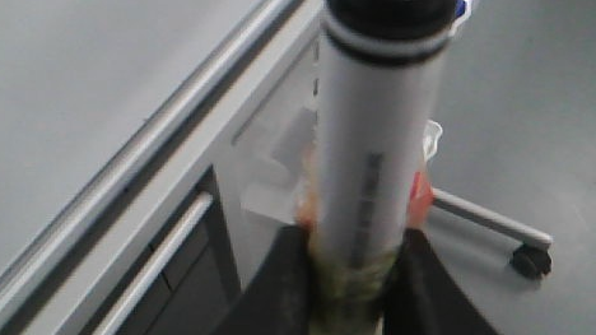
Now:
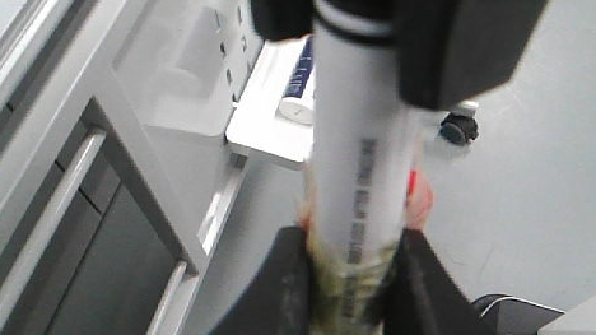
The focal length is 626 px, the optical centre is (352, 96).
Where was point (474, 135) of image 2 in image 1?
[546, 270]
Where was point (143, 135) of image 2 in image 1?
[241, 208]
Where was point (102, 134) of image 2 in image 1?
[209, 199]
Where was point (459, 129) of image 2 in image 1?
[531, 261]
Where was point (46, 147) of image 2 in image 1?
[171, 200]
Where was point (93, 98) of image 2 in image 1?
[211, 167]
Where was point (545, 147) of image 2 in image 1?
out of view
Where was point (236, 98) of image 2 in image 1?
hidden
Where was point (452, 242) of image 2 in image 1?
out of view
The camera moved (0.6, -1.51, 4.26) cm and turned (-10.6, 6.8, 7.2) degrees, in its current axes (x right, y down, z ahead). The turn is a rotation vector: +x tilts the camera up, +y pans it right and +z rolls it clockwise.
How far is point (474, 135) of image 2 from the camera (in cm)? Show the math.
In image 1: (546, 270)
Lens distortion: small
Corrected for the turn = (546, 270) rotated by (10.6, -6.8, -7.2) degrees = (475, 128)
Disparity in y = 128 − 135 = -7 px, too small to triangulate
Depth ≈ 115.5 cm
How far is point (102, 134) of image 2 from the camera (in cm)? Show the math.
In image 1: (209, 199)
Lens distortion: small
Corrected for the turn = (209, 199) rotated by (10.6, -6.8, -7.2) degrees = (138, 106)
Disparity in x = 138 − 102 = 36 px
Pixels from centre = 138 − 352 = -214 px
Depth = (focal length × move right − pixels from centre × move ahead) ÷ disparity = (626 × 0.6 − (-214) × 4.26) ÷ 36 = (375.6 − (-911.64)) ÷ 36 = 1287.24 ÷ 36 = 35.8 cm
